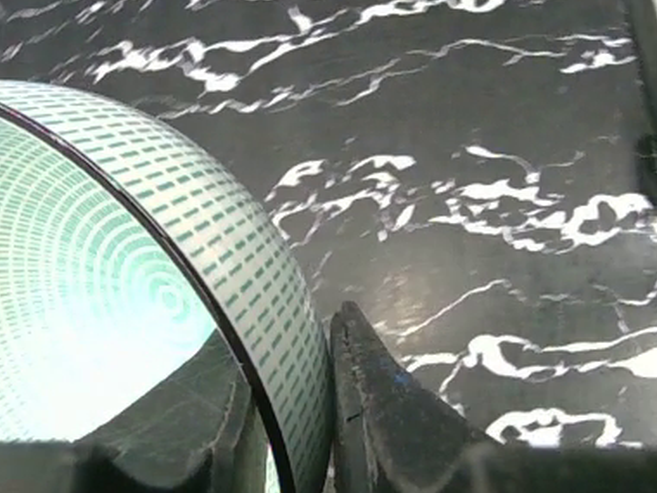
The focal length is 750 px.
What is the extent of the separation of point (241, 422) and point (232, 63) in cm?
42.4

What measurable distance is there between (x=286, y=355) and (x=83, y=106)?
4.7 centimetres

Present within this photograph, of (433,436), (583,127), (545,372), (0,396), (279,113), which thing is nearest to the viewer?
(433,436)

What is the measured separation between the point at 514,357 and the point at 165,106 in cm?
27.2

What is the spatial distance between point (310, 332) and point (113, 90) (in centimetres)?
43.5

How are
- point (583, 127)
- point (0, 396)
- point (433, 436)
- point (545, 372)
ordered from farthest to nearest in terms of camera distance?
1. point (583, 127)
2. point (545, 372)
3. point (0, 396)
4. point (433, 436)

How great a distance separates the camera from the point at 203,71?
1.600ft

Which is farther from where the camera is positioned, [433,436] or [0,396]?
[0,396]

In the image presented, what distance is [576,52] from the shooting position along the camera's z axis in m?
0.419

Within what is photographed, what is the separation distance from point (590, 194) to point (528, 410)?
0.382 feet

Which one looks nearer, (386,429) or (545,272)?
(386,429)

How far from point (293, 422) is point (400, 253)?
0.312 meters

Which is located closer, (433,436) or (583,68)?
(433,436)

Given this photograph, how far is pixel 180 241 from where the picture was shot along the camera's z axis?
9.5cm

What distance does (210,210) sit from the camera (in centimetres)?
10.4

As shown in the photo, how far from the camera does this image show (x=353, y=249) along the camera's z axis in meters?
0.419

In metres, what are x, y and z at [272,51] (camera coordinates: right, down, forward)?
(-0.036, -0.126, 0.477)

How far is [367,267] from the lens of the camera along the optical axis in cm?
41.3

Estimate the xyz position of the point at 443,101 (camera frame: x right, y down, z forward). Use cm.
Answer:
(6.6, -8.4, 43.3)

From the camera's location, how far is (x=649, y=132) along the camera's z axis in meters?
0.393

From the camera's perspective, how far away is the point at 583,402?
362 mm

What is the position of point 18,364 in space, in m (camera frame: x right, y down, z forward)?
(-0.066, 0.025, 0.159)

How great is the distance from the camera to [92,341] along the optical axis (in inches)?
6.40
